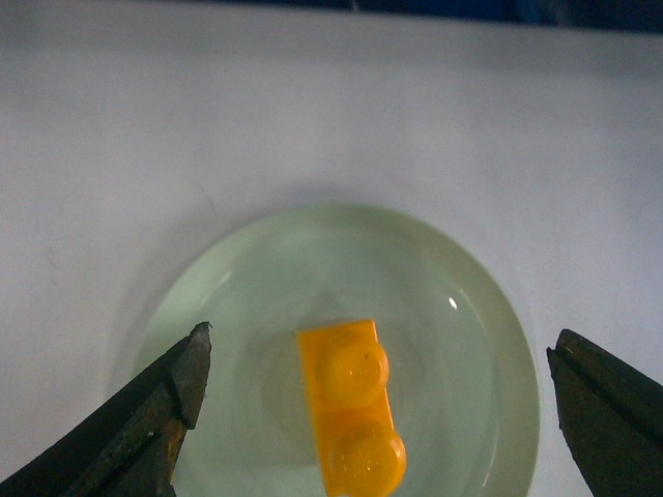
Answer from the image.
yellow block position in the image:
(351,402)
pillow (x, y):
not in frame
